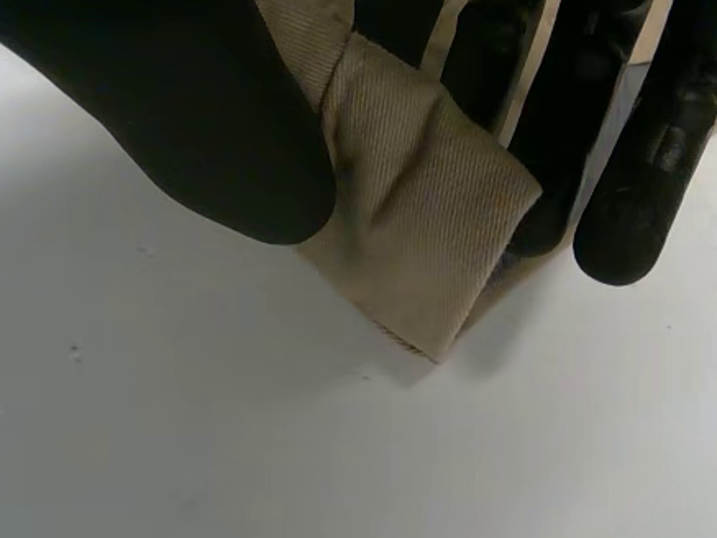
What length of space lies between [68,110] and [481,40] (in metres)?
0.088

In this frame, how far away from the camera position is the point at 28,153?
0.436ft

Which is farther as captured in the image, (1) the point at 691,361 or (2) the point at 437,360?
(1) the point at 691,361

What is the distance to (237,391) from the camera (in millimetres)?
130

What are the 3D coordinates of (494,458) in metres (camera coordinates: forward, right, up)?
(0.143, 0.031, -0.043)

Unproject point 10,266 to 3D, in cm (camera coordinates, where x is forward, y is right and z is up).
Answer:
(12.5, -6.4, 0.0)

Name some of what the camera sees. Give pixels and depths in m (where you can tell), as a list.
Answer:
- shorts (424, 191)
- smooth white table (392, 535): 0.131 m

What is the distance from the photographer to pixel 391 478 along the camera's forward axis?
13.4 centimetres

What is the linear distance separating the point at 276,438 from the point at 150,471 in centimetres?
2.4

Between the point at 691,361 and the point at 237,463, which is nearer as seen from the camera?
the point at 237,463

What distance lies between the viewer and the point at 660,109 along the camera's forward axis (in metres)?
0.112

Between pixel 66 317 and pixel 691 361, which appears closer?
pixel 66 317

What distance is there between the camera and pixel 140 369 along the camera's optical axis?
126mm

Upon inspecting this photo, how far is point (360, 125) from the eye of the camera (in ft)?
0.385

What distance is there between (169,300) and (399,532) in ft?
0.215

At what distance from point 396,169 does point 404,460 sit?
6.1 centimetres

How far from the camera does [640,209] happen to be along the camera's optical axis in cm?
11.2

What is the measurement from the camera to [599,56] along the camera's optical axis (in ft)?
0.407
